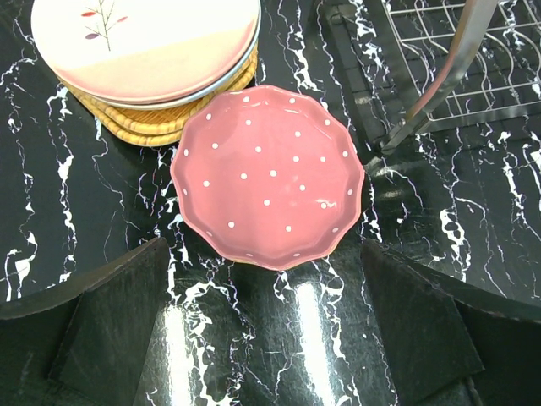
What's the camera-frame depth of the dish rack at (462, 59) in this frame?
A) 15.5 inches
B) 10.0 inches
B) 10.0 inches

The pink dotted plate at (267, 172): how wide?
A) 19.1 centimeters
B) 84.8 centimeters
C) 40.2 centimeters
A) 19.1 centimeters

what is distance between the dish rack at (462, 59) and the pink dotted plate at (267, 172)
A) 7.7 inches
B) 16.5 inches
A) 7.7 inches

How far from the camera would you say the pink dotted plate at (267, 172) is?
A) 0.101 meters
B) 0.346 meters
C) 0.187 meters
B) 0.346 meters

